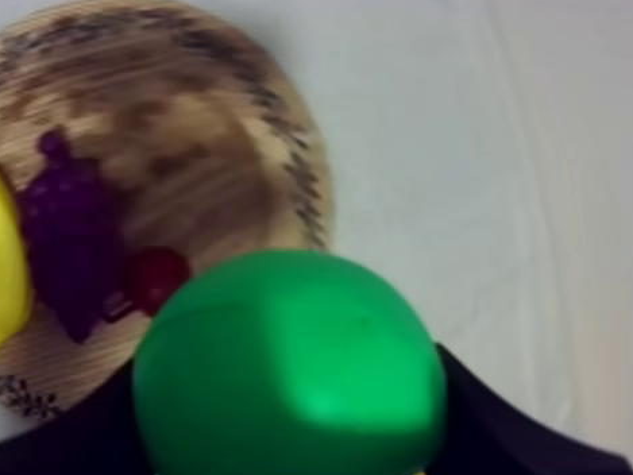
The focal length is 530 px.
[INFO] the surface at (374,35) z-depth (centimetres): 41
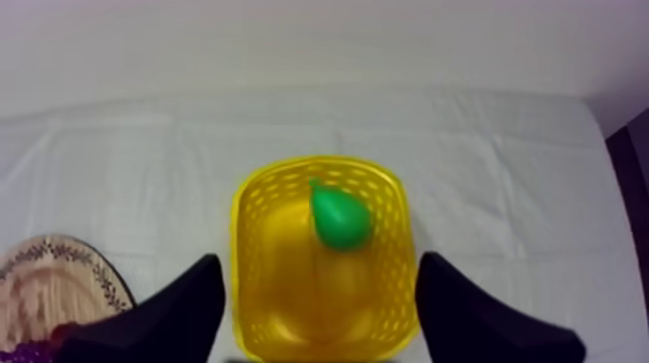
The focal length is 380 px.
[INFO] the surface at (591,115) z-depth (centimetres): 62
